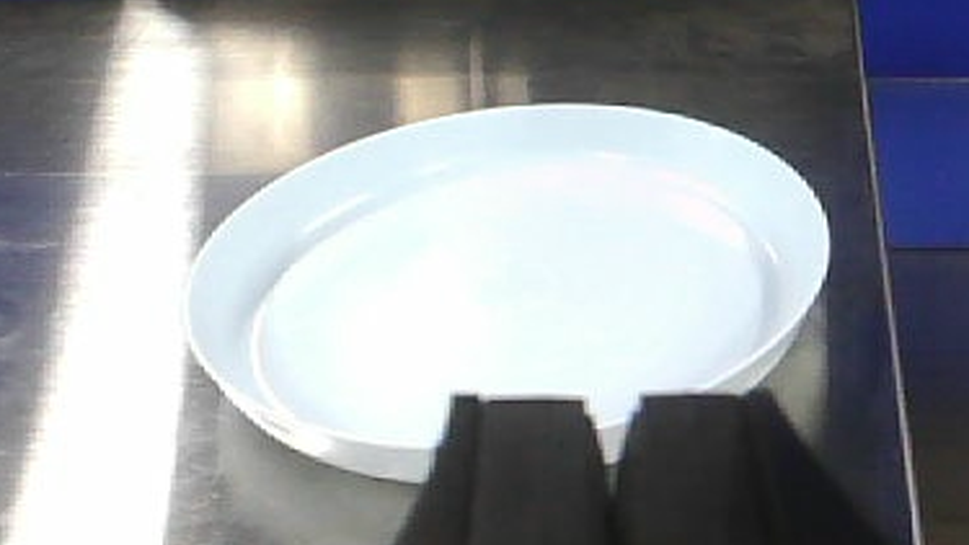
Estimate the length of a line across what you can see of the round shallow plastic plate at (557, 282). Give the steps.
Real size ≈ 17.5 cm
Opposite edges: (190, 322), (827, 254)
Size in the image = √((827 − 190)² + (322 − 254)²) = 641 px
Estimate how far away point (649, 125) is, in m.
0.43
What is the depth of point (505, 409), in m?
0.11
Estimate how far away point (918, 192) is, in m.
0.96
